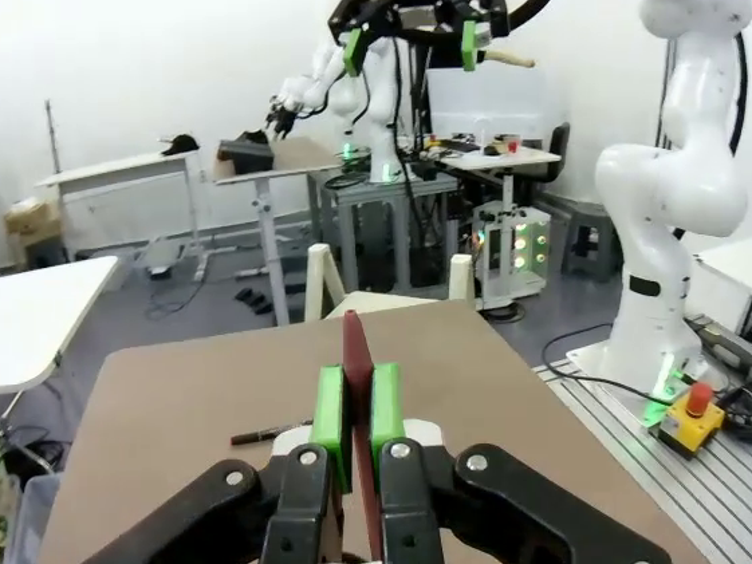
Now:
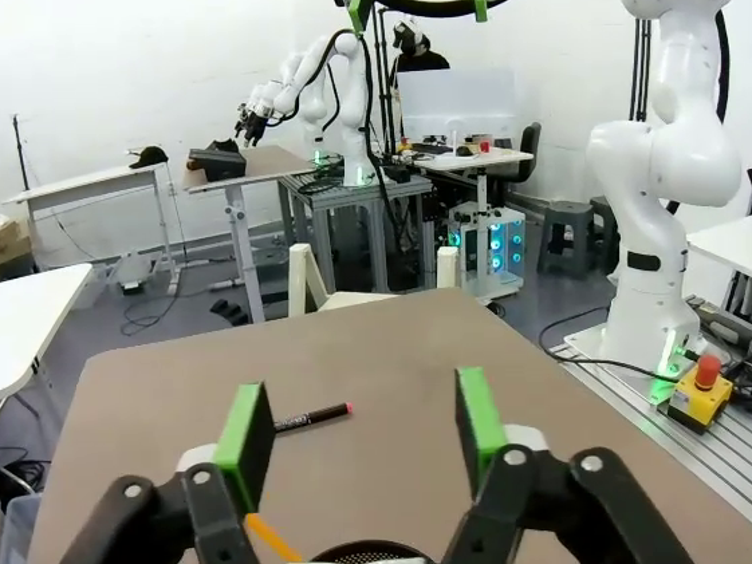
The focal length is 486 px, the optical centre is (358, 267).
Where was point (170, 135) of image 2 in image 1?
[202, 123]
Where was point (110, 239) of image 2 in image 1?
[140, 223]
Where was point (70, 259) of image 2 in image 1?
[99, 241]
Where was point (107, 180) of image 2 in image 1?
[138, 166]
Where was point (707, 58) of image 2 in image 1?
[721, 83]
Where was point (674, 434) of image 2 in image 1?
[662, 458]
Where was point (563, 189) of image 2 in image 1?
[591, 190]
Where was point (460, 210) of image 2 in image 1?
[485, 209]
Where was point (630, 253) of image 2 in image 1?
[632, 277]
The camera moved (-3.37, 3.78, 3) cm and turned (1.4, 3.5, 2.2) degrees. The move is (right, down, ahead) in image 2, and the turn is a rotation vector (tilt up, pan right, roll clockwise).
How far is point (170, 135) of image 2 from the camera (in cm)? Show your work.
Match in image 1: (202, 123)
Lens distortion: too large to triangulate
Estimated depth ~ 375.0 cm
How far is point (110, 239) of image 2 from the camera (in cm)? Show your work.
Match in image 1: (140, 223)
Lens distortion: too large to triangulate
Estimated depth ~ 368.2 cm
